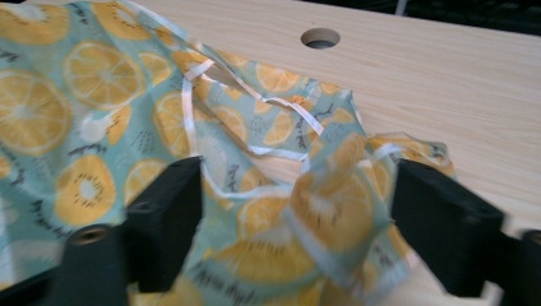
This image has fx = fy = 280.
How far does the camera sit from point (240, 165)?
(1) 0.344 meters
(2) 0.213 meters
2
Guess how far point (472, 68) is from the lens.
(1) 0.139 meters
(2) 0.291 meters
2
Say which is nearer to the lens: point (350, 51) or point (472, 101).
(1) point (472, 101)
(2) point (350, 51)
1
